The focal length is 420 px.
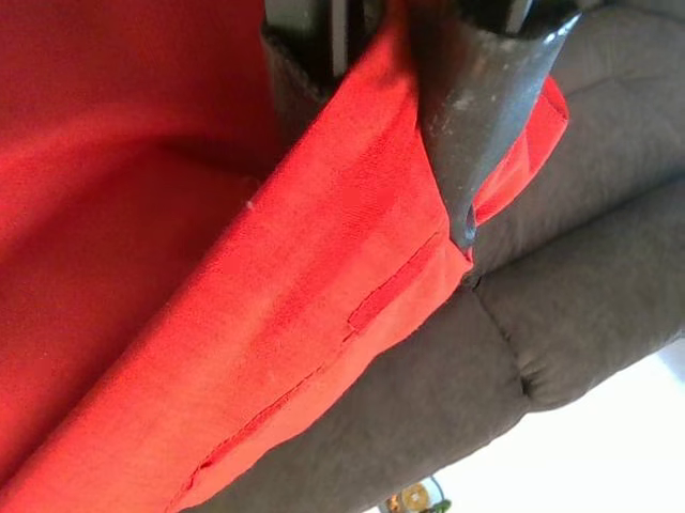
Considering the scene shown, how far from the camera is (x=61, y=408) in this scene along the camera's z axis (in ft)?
0.236

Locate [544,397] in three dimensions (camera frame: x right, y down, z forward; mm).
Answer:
(298, 205, 630)

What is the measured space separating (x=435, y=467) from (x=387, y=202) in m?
0.616

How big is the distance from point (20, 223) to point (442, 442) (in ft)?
1.941

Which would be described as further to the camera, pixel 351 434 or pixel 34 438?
pixel 351 434

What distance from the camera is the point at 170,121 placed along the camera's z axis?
0.081 metres

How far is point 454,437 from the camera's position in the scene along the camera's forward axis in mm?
580

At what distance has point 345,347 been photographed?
0.235 ft

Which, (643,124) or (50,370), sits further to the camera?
(643,124)

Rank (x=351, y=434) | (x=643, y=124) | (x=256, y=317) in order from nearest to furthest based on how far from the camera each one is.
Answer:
(x=256, y=317) < (x=351, y=434) < (x=643, y=124)

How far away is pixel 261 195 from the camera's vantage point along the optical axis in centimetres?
5.5

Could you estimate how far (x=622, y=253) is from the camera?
63.1 cm

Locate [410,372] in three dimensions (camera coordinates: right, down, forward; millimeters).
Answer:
(90, 155, 587)

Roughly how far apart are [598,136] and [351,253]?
77.2cm

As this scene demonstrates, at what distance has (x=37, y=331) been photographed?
7.6cm

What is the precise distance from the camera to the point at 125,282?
78 millimetres

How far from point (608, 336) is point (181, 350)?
68.9cm

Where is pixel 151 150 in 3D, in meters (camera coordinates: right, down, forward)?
(-0.038, -0.022, 0.082)

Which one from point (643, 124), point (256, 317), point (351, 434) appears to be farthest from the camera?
point (643, 124)

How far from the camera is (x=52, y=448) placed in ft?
0.213

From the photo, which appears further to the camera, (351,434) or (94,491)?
(351,434)

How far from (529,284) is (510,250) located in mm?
65

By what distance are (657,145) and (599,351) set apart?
36.3 centimetres
